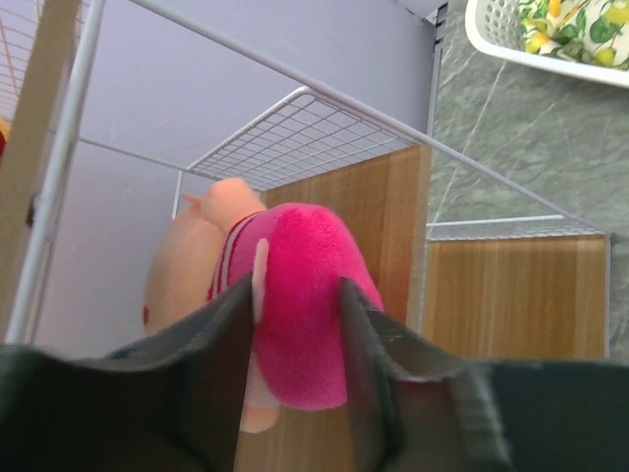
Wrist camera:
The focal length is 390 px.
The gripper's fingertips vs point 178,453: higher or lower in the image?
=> higher
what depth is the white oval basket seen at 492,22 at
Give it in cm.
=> 40.6
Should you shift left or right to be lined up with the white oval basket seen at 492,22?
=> right
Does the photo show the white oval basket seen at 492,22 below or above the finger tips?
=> above
